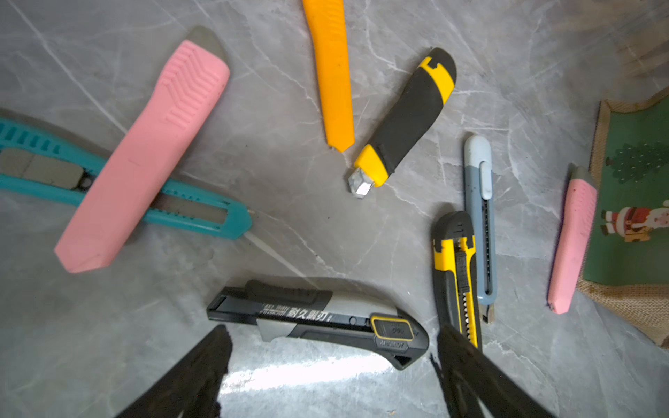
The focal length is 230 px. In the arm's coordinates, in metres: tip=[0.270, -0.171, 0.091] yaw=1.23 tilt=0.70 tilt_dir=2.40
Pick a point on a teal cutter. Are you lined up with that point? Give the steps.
Teal cutter: at (202, 213)
Spot straight below the gripper: (302, 304)
Error right in the picture ≈ -0.064 m
Error up in the picture ≈ 0.056 m
Picture right, in the arm's axes = (cos(yaw), sin(yaw)) = (cos(1.23), sin(1.23)) = (0.334, 0.942)
Picture up, in the arm's axes = (-sin(yaw), cos(yaw)) = (-0.942, 0.334)
Move = error right × picture right + error up × picture up = -0.064 × (0.334, 0.942) + 0.056 × (-0.942, 0.334) = (-0.074, -0.042) m
Goal = tip + move = (0.270, -0.171) + (-0.074, -0.042) = (0.196, -0.213) m
Distance to move = √((-0.074)² + (-0.042)²) = 0.085 m
Lined up (within 0.02 m)? 0.085 ≥ 0.02, so no
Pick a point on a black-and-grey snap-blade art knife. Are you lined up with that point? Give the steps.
Black-and-grey snap-blade art knife: at (315, 318)
Spot straight below the gripper: (302, 304)
Error right in the picture ≈ 0.011 m
Error up in the picture ≈ -0.011 m
Picture right, in the arm's axes = (cos(yaw), sin(yaw)) = (cos(1.23), sin(1.23)) = (0.334, 0.942)
Picture up, in the arm's axes = (-sin(yaw), cos(yaw)) = (-0.942, 0.334)
Move = error right × picture right + error up × picture up = 0.011 × (0.334, 0.942) + (-0.011) × (-0.942, 0.334) = (0.014, 0.007) m
Goal = tip + move = (0.270, -0.171) + (0.014, 0.007) = (0.284, -0.164) m
Distance to move = √(0.014² + 0.007²) = 0.016 m
Lined up (within 0.02 m)? 0.016 < 0.02, so yes
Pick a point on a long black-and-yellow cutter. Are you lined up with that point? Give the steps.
Long black-and-yellow cutter: at (456, 275)
Spot straight below the gripper: (302, 304)
Error right in the picture ≈ 0.130 m
Error up in the picture ≈ 0.013 m
Picture right, in the arm's axes = (cos(yaw), sin(yaw)) = (cos(1.23), sin(1.23)) = (0.334, 0.942)
Picture up, in the arm's axes = (-sin(yaw), cos(yaw)) = (-0.942, 0.334)
Move = error right × picture right + error up × picture up = 0.130 × (0.334, 0.942) + 0.013 × (-0.942, 0.334) = (0.031, 0.127) m
Goal = tip + move = (0.270, -0.171) + (0.031, 0.127) = (0.301, -0.044) m
Distance to move = √(0.031² + 0.127²) = 0.131 m
Lined up (within 0.02 m)? 0.131 ≥ 0.02, so no
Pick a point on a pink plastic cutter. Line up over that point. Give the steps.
Pink plastic cutter: at (144, 152)
Spot straight below the gripper: (302, 304)
Error right in the picture ≈ -0.094 m
Error up in the picture ≈ 0.086 m
Picture right, in the arm's axes = (cos(yaw), sin(yaw)) = (cos(1.23), sin(1.23)) = (0.334, 0.942)
Picture up, in the arm's axes = (-sin(yaw), cos(yaw)) = (-0.942, 0.334)
Move = error right × picture right + error up × picture up = -0.094 × (0.334, 0.942) + 0.086 × (-0.942, 0.334) = (-0.112, -0.060) m
Goal = tip + move = (0.270, -0.171) + (-0.112, -0.060) = (0.158, -0.231) m
Distance to move = √((-0.112)² + (-0.060)²) = 0.127 m
Lined up already (within 0.02 m)? 0.127 ≥ 0.02, so no
